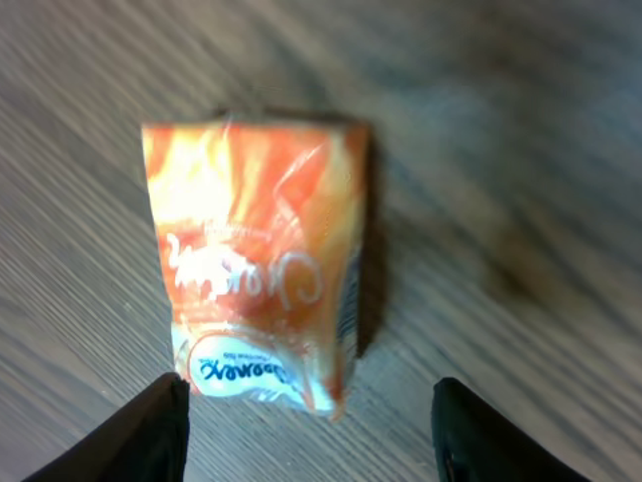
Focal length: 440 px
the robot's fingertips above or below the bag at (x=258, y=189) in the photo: below
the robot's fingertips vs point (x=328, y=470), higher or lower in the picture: higher
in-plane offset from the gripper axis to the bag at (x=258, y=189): 1 centimetre to the left; 4 centimetres up
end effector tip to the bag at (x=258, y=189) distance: 5 centimetres
